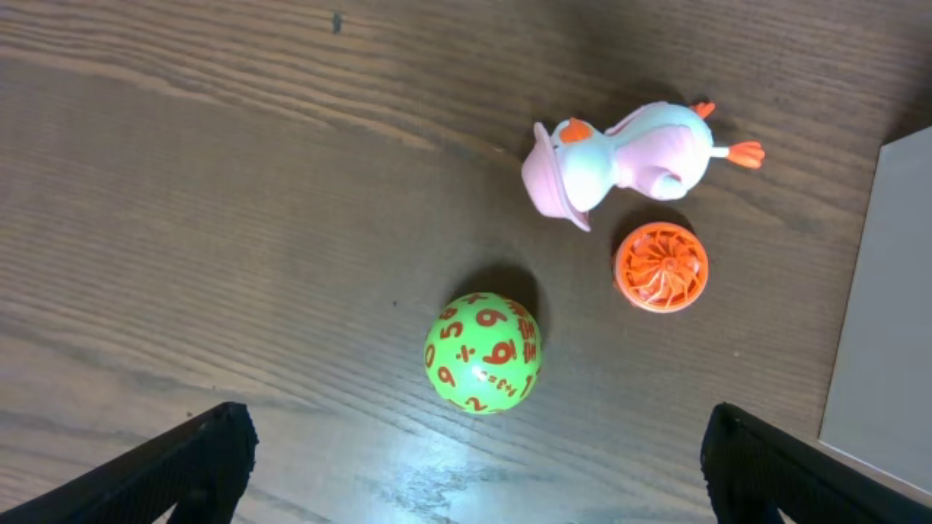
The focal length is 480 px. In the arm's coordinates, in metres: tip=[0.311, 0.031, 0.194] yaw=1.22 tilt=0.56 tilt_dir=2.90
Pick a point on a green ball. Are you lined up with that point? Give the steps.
Green ball: pixel (484, 350)
Where the gripper would land: (485, 358)
Offset right in the image ~ -0.001 m
Offset up in the image ~ 0.004 m
Image right, in the arm's axes = (cos(yaw), sin(yaw)) = (cos(1.22), sin(1.22)) = (0.344, 0.939)
Image up, in the arm's axes = (-sin(yaw), cos(yaw)) = (-0.939, 0.344)
Move = offset right * image right + offset up * image up = -0.001 * (0.344, 0.939) + 0.004 * (-0.939, 0.344) = (-0.004, 0.000) m
Target = tip + move = (0.311, 0.031) + (-0.004, 0.000) = (0.307, 0.031) m
Length of the move = sqrt((-0.004)**2 + 0.000**2) = 0.004 m
Lined up (within 0.02 m)? 0.004 < 0.02, so yes
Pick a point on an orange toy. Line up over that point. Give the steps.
Orange toy: pixel (661, 261)
Where the gripper would land: (485, 358)
Offset right in the image ~ 0.099 m
Offset up in the image ~ 0.052 m
Image right, in the arm's axes = (cos(yaw), sin(yaw)) = (cos(1.22), sin(1.22)) = (0.344, 0.939)
Image up, in the arm's axes = (-sin(yaw), cos(yaw)) = (-0.939, 0.344)
Move = offset right * image right + offset up * image up = 0.099 * (0.344, 0.939) + 0.052 * (-0.939, 0.344) = (-0.015, 0.111) m
Target = tip + move = (0.311, 0.031) + (-0.015, 0.111) = (0.296, 0.142) m
Length of the move = sqrt((-0.015)**2 + 0.111**2) = 0.112 m
Lined up before moving (within 0.02 m)? 0.112 >= 0.02, so no
